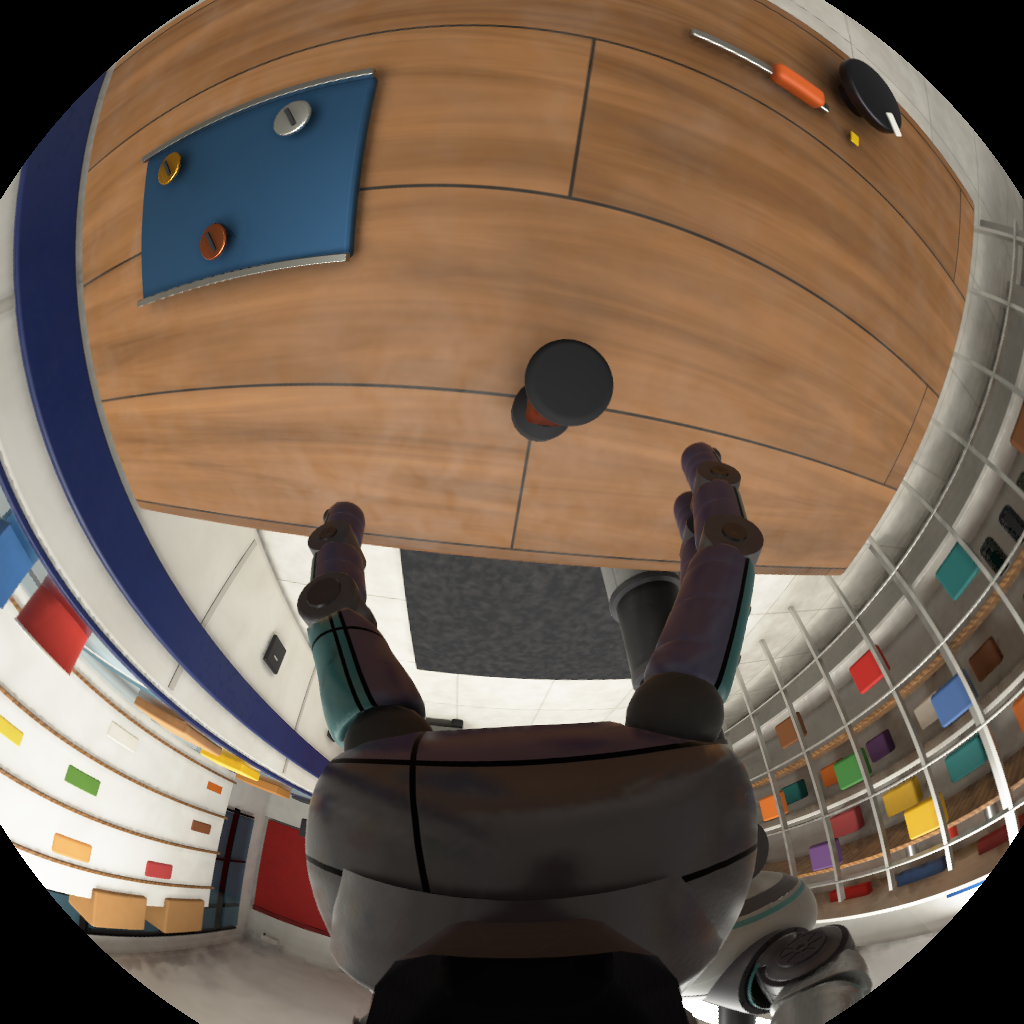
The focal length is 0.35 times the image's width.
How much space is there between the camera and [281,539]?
1.39 meters

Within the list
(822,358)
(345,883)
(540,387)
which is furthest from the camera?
(822,358)

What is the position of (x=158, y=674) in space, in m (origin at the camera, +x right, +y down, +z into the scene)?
(-1.135, 0.522, 0.674)

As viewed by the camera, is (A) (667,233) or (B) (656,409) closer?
(A) (667,233)

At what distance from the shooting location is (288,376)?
223 mm

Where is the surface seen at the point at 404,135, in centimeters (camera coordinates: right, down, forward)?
(-6.6, -23.1, 12.7)

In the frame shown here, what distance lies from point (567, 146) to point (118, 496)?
3.824 ft

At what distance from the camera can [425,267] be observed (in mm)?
185

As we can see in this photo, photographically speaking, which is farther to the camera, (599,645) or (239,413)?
(599,645)

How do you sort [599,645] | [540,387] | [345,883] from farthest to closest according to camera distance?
[599,645], [540,387], [345,883]

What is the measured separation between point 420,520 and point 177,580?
118.2 cm

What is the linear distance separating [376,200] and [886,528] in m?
2.72

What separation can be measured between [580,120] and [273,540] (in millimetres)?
1732

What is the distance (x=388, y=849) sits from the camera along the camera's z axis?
2.1 cm

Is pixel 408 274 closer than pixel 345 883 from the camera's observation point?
No

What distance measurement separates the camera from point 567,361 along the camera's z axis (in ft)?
0.43

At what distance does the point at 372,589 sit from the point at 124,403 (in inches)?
57.07

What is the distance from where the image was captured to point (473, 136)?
0.13m

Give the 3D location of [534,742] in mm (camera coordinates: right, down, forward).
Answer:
(2, 23, 32)

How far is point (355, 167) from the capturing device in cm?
13.2

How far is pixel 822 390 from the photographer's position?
221 mm

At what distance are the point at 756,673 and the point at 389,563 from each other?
2.88m

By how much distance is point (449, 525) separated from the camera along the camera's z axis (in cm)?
30.8
